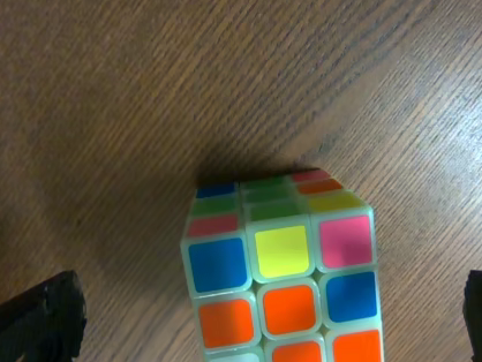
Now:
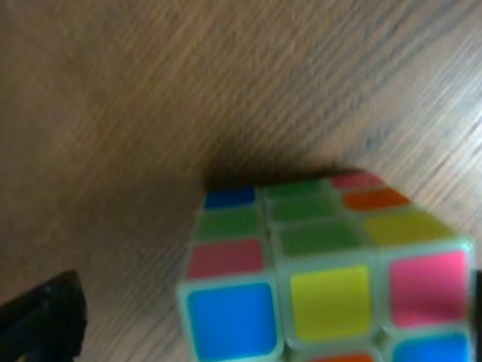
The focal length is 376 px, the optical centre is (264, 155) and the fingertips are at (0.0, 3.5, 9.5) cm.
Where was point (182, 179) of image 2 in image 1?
[179, 177]
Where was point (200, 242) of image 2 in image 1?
[195, 217]
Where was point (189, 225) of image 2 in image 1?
[184, 213]
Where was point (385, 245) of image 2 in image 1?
[315, 212]
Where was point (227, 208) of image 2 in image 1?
[214, 196]
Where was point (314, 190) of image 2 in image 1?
[278, 183]
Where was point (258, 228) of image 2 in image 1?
[236, 207]
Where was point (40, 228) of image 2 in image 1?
[68, 218]
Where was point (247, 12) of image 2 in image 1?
[226, 51]
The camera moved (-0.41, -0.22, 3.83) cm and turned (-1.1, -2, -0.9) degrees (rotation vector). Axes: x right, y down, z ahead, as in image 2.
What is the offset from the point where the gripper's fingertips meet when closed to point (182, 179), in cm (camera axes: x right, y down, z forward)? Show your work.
Match in image 1: (179, 177)
Lens distortion: small
With the camera's turn undone = (179, 177) rotated by (1.1, 2, 0.9) degrees = (192, 168)
Parallax in y = 168 − 179 = -11 px
Pixels from centre = 168 − 155 = 13 px
Depth = (focal length × move down − pixels from centre × move ahead) / parallax = (376 × (-0.22) − 13 × 3.83) / (-11) = (-82.72 − 49.79) / (-11) = -132.51 / (-11) = 12.0 cm
Right of the camera = (x − centre x) × depth / focal length = (182 − 264) × 12.0 / 376 = -2.6 cm
Down from the camera = (y − centre y) × depth / focal length = (179 − 155) × 12.0 / 376 = 0.8 cm
Offset = (right, down, depth) − fingertips = (-2.6, 0.8, 12.0) − (0.0, 3.5, 9.5) = (-2.6, -2.7, 2.5) cm
If I closed now, would that point be between the fingertips? no
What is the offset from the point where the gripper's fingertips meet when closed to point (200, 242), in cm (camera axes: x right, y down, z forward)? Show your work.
Match in image 1: (195, 217)
Lens distortion: small
With the camera's turn undone = (195, 217) rotated by (1.1, 2, 0.9) degrees = (208, 208)
Parallax in y = 208 − 242 = -34 px
Pixels from centre = 208 − 155 = 53 px
Depth = (focal length × move down − pixels from centre × move ahead) / parallax = (376 × (-0.22) − 53 × 3.83) / (-34) = (-82.72 − 202.99) / (-34) = -285.71 / (-34) = 8.4 cm
Right of the camera = (x − centre x) × depth / focal length = (200 − 264) × 8.4 / 376 = -1.4 cm
Down from the camera = (y − centre y) × depth / focal length = (242 − 155) × 8.4 / 376 = 1.9 cm
Offset = (right, down, depth) − fingertips = (-1.4, 1.9, 8.4) − (0.0, 3.5, 9.5) = (-1.4, -1.6, -1.1) cm
If I closed now, would that point be between the fingertips? no
